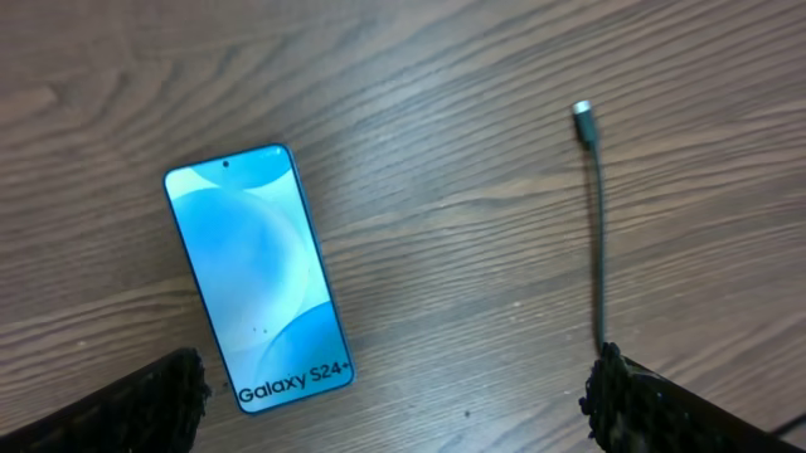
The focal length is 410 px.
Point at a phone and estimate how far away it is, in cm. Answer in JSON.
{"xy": [236, 194], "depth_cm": 23.8}
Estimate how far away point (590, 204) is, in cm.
28.4
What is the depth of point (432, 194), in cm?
26.6
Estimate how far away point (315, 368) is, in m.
0.256
